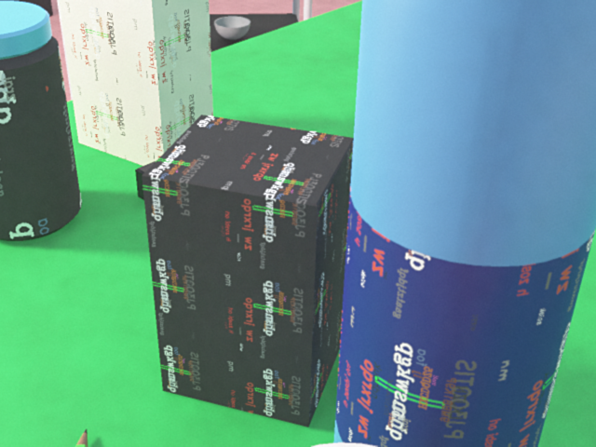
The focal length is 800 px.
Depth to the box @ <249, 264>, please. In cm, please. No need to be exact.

Approximately 36 centimeters.

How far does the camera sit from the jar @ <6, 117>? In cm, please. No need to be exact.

Approximately 48 centimeters.

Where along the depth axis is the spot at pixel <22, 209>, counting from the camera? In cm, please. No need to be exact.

Approximately 52 centimeters.

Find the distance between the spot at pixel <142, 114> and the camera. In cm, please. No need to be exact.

Approximately 60 centimeters.

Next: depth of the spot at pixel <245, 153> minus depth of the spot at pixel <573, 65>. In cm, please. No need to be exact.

Approximately 15 centimeters.

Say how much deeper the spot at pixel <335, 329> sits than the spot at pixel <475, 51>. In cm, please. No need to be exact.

Approximately 21 centimeters.

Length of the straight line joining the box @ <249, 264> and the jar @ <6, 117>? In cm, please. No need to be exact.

Approximately 22 centimeters.

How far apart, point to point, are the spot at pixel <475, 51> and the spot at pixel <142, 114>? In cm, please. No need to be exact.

Approximately 42 centimeters.

